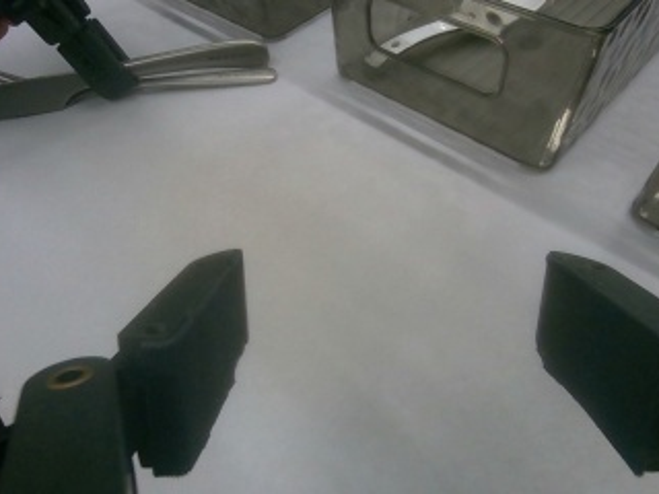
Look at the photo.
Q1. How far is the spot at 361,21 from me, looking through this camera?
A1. The camera is 9.6 in from the spot at 361,21.

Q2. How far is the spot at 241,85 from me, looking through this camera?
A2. The camera is 11.6 in from the spot at 241,85.

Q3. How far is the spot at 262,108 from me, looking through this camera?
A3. The camera is 10.9 in from the spot at 262,108.

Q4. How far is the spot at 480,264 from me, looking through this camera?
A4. The camera is 7.7 in from the spot at 480,264.

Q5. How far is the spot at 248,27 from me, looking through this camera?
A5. The camera is 13.0 in from the spot at 248,27.

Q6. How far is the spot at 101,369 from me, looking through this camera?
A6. The camera is 2.6 in from the spot at 101,369.

